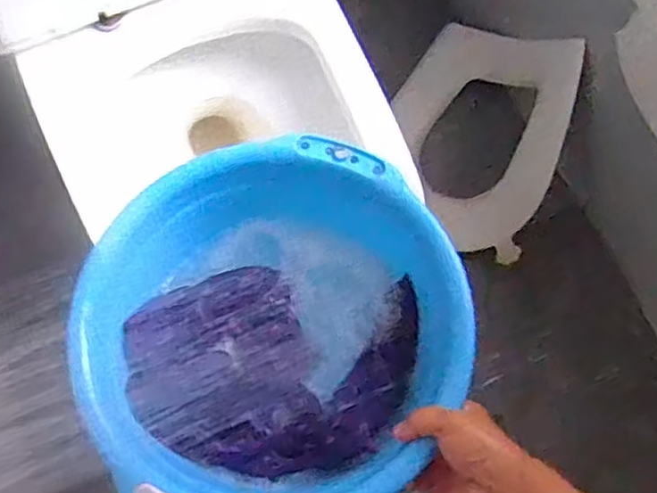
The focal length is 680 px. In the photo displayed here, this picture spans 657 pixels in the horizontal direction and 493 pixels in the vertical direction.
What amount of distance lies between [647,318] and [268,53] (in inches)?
29.62

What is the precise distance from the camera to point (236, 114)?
97.7cm

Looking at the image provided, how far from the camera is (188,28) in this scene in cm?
87.6

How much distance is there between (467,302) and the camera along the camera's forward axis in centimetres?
55.6

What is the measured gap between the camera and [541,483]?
0.465 metres

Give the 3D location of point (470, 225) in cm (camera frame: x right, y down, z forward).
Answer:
(25.0, -3.8, 118.8)

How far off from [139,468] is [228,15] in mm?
587

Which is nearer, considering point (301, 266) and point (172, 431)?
point (172, 431)

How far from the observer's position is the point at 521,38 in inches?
41.87

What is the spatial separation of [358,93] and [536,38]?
1.213 ft

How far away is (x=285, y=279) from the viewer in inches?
25.63

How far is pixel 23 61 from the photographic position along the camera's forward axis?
796mm

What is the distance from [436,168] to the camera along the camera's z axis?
121.6cm

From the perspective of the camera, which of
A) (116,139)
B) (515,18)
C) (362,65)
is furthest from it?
(515,18)

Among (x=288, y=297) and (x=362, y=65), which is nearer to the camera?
(x=288, y=297)

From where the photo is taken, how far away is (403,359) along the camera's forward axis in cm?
62.6

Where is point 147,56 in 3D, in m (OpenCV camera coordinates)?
(-0.237, -0.249, 0.882)

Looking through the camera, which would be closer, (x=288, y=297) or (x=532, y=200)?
(x=288, y=297)

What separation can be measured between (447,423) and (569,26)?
27.52 inches

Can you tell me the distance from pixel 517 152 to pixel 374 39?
0.369m

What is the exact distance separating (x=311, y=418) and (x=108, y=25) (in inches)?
21.05

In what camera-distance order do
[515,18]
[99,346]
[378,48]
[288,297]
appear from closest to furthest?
[99,346]
[288,297]
[515,18]
[378,48]

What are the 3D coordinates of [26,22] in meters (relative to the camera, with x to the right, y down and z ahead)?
(-0.339, -0.252, 0.756)
